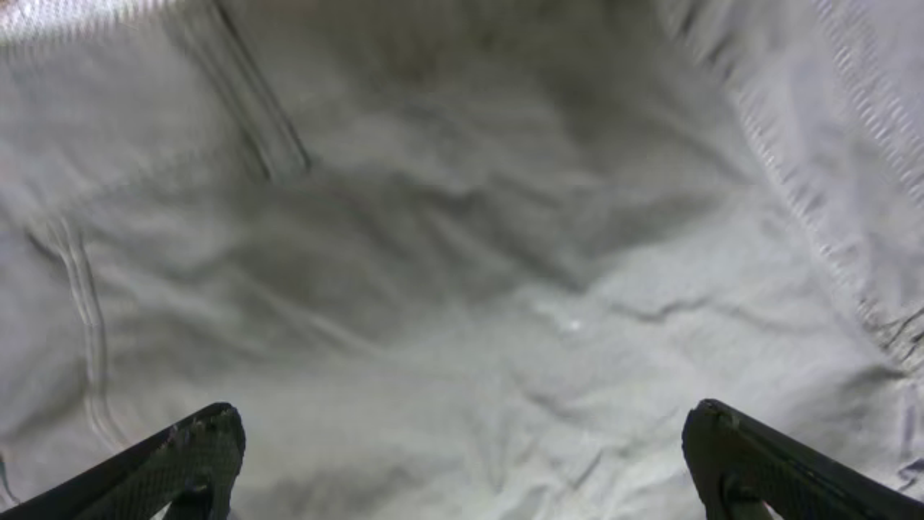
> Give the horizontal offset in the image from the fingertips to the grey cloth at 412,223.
In the left-right direction, the grey cloth at 412,223 is displaced from the claw by 17 millimeters left.
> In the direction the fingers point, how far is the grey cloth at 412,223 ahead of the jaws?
For the fingertips to be even with the grey cloth at 412,223, the arm must advance 72 millimeters.
